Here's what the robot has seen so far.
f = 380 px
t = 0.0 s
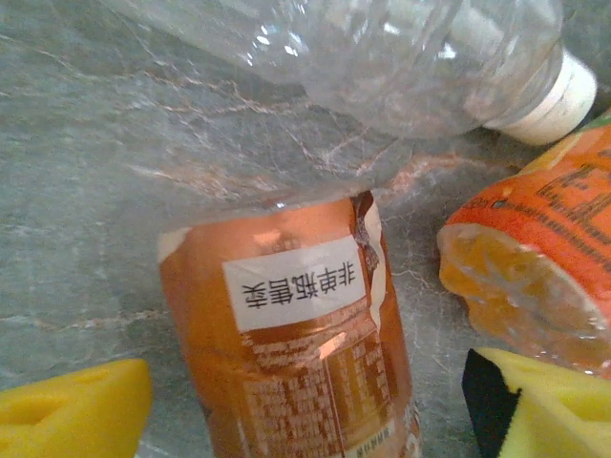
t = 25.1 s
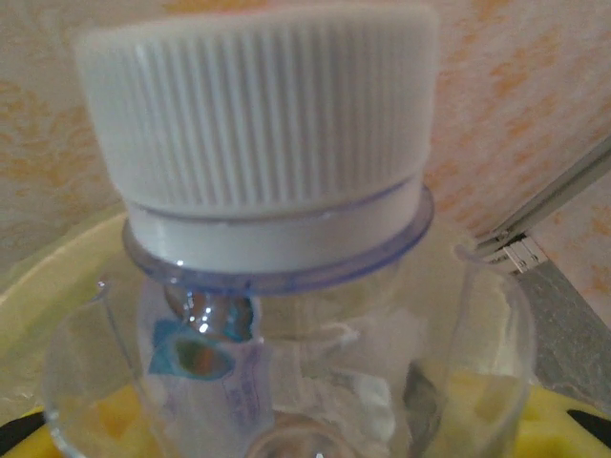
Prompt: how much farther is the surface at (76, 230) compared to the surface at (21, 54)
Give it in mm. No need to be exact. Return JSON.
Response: {"answer_mm": 68}

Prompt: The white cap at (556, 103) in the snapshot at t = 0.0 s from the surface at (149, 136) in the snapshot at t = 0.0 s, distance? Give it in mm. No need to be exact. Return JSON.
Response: {"answer_mm": 134}

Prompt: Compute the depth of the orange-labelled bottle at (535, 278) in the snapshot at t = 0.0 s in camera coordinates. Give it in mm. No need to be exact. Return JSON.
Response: {"answer_mm": 97}

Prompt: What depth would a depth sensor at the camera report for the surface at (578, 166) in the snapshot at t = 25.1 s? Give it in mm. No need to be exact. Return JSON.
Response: {"answer_mm": 525}

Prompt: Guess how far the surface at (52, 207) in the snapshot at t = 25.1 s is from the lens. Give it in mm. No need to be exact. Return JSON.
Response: {"answer_mm": 173}

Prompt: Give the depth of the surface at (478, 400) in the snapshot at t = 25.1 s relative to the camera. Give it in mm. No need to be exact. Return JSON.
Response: {"answer_mm": 70}

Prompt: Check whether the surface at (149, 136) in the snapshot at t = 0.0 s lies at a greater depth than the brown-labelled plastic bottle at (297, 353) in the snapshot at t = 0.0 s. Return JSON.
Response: {"answer": true}

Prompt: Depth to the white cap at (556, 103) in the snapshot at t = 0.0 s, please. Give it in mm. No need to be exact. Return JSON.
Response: {"answer_mm": 118}

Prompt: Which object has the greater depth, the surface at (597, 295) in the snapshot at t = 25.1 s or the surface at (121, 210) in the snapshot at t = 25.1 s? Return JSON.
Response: {"answer": "surface at (597, 295) in the snapshot at t = 25.1 s"}

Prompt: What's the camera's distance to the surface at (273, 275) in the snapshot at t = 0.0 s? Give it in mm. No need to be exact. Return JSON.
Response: {"answer_mm": 71}

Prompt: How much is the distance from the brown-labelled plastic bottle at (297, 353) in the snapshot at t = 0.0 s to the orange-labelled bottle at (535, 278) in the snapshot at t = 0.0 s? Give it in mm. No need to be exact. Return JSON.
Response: {"answer_mm": 67}

